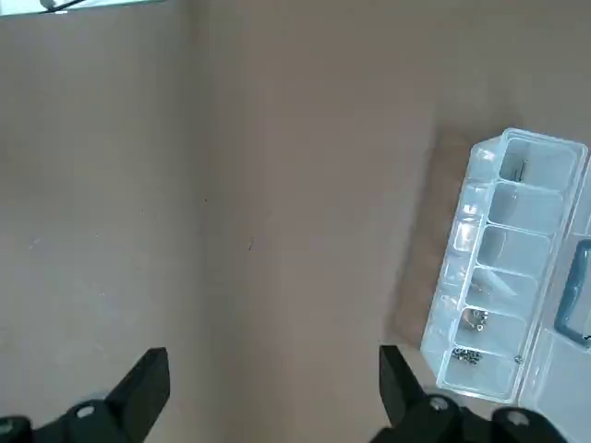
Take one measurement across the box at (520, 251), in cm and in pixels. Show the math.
True size ≈ 35.8 cm
Edge pixels: (501, 402), (535, 134)
Size in pixels = √((535 − 501)² + (402 − 134)²) = 270 px
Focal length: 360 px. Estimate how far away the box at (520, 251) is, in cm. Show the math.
Depth = focal length × true size ÷ size in pixels = 360 × 35.8 ÷ 270 = 47.7 cm
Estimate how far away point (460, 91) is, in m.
0.531
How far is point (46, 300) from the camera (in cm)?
57.6
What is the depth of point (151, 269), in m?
0.568
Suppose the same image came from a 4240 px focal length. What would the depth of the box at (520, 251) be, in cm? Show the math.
Depth = focal length × true size ÷ size in pixels = 4240 × 35.8 ÷ 270 = 562.2 cm
